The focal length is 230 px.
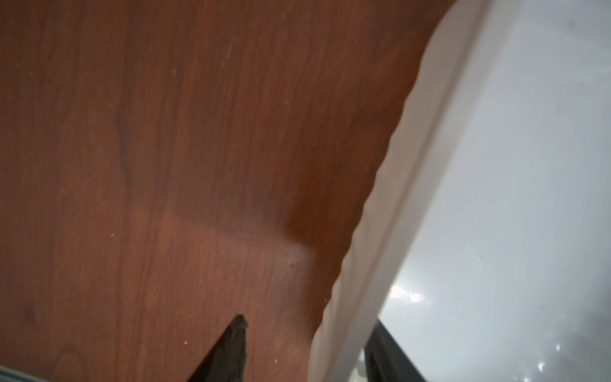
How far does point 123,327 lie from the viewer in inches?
5.91

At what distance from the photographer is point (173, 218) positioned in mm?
130

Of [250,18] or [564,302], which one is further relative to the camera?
[564,302]

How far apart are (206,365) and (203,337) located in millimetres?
100

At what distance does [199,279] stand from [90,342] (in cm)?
9.6

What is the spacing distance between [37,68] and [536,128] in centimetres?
24.5

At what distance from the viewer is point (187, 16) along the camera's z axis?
106 millimetres

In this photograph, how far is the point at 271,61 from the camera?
0.108 metres

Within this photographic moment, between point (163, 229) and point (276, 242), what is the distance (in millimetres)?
66

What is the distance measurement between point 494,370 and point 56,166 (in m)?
0.283

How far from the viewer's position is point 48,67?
114 mm

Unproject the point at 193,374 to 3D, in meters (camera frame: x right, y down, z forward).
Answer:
(-0.032, 0.049, 0.064)

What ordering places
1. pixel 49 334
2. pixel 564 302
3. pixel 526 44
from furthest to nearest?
pixel 49 334
pixel 564 302
pixel 526 44

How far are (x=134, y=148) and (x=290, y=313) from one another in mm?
124

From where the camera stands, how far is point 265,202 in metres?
0.124

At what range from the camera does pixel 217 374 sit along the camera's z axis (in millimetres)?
64

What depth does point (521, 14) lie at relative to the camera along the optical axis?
99mm

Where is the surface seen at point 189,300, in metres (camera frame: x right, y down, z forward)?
(-0.073, 0.064, 0.142)

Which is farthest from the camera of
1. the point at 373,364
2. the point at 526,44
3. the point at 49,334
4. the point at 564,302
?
the point at 49,334

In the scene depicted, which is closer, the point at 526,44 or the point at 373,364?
the point at 373,364

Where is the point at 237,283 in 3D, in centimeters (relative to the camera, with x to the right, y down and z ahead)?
(-4.1, 5.2, 13.7)

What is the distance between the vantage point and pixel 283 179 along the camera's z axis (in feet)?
0.396

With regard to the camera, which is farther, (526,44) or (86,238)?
(86,238)
